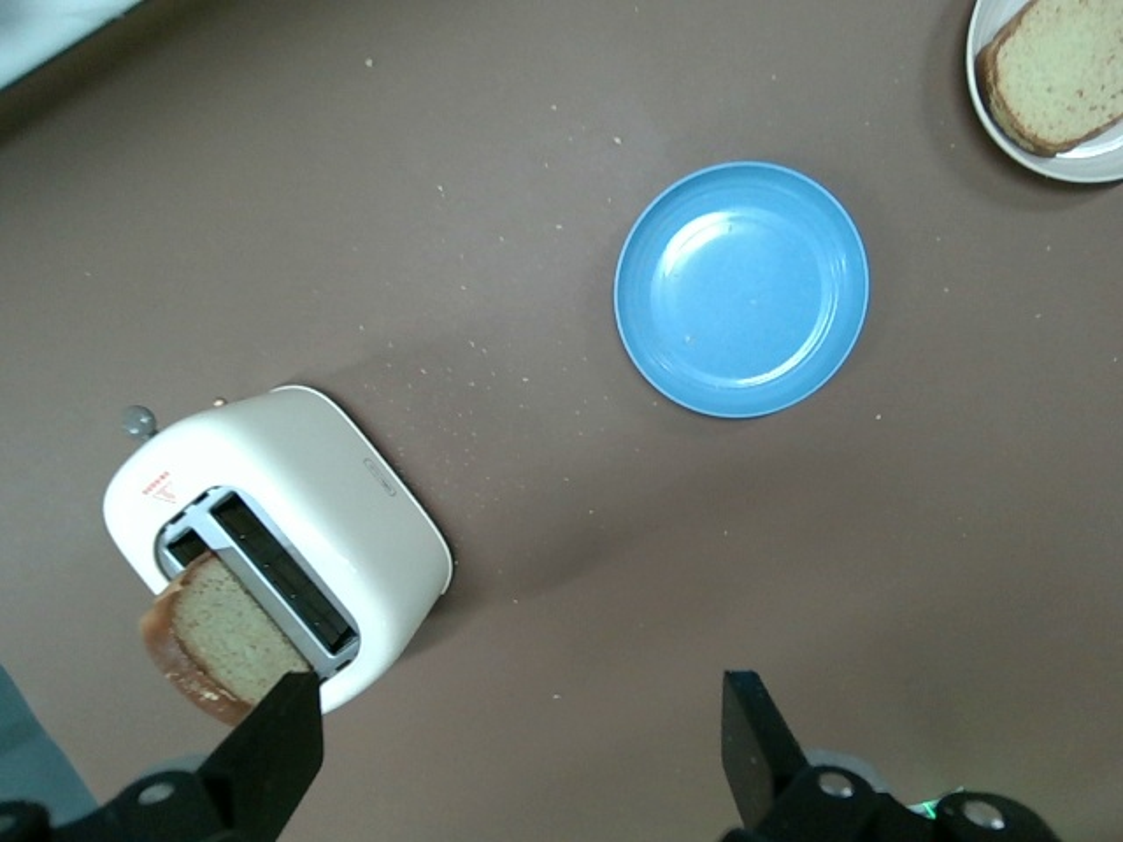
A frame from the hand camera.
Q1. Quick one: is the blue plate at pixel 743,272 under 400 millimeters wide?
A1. Yes.

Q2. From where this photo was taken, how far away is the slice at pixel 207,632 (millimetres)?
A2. I'd say 410 millimeters.

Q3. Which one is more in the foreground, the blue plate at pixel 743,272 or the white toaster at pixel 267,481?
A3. That's the white toaster.

